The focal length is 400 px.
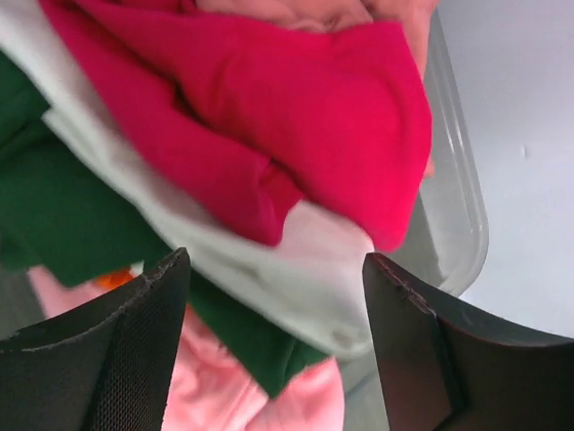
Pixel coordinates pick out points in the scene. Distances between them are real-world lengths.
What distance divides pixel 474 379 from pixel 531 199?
333 millimetres

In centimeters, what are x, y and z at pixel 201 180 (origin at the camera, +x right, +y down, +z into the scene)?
(-3.4, -1.4, 16.1)

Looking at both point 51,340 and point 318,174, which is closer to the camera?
point 51,340

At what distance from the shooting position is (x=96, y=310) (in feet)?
0.296

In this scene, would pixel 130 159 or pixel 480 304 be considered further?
pixel 480 304

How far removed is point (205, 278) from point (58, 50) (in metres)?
0.113

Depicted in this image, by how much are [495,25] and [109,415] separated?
1.173ft

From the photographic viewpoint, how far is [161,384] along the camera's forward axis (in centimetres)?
11.3

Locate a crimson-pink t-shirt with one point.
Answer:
(298, 100)

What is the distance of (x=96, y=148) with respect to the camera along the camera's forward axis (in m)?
0.161

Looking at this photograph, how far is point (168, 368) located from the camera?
0.121m

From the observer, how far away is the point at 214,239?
0.158 m

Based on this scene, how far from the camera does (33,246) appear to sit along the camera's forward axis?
16.9cm

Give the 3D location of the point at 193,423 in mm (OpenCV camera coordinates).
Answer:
(-44, 97, 188)

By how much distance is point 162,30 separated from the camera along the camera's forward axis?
167mm

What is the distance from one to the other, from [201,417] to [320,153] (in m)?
0.134

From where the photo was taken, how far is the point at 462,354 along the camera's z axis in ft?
0.229

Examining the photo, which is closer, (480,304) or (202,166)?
(202,166)
